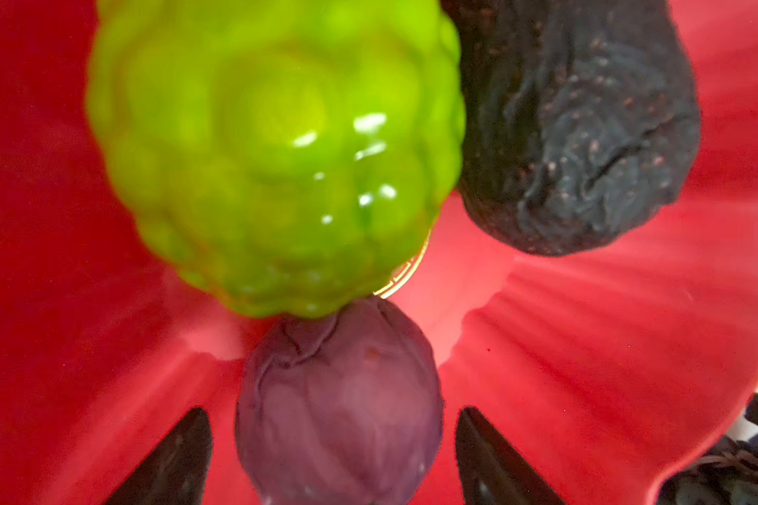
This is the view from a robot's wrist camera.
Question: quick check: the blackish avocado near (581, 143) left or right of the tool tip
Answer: right

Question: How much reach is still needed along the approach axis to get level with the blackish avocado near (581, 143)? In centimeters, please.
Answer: about 1.5 cm

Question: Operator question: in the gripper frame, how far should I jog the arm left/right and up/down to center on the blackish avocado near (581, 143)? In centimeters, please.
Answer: 5.5 cm right and 6.9 cm up

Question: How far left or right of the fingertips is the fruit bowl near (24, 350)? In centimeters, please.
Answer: 7.6 cm left

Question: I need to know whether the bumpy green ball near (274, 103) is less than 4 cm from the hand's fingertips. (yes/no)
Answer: no

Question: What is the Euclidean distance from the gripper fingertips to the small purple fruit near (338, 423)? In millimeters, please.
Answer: about 16 mm

